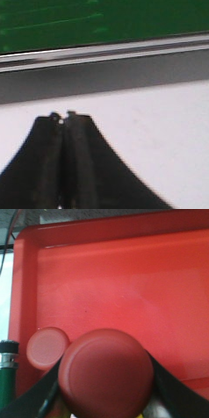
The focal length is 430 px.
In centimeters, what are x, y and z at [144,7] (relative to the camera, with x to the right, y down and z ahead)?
(3.2, -7.7, 34.3)

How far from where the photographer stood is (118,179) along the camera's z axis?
0.271 feet

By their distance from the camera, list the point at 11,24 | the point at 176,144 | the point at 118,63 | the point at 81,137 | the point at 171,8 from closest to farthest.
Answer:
the point at 81,137
the point at 11,24
the point at 171,8
the point at 176,144
the point at 118,63

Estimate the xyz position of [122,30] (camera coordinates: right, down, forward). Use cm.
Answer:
(1.4, -5.7, 32.9)

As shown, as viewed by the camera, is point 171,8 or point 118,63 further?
point 118,63

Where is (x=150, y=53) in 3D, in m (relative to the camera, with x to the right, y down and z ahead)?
(0.036, -0.040, 0.344)

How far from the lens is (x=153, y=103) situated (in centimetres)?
38.9

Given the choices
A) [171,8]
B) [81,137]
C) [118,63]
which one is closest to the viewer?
[81,137]

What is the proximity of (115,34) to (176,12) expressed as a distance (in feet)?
0.183

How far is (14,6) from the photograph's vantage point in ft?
1.073

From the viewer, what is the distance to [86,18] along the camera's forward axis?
1.085 ft

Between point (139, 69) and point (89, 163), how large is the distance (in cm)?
32.2

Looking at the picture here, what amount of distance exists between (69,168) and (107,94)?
0.947 feet

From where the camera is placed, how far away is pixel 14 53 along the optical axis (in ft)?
1.006

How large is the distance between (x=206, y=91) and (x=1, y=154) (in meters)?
0.189

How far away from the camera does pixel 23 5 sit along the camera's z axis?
0.329m

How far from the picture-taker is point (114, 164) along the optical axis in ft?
0.289

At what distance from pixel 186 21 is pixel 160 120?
0.090 metres

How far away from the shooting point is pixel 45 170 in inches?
3.31

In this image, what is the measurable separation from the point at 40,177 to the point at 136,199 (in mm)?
18

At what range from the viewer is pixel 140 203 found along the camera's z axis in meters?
0.074

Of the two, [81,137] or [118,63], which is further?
[118,63]

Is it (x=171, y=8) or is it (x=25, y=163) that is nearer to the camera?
(x=25, y=163)
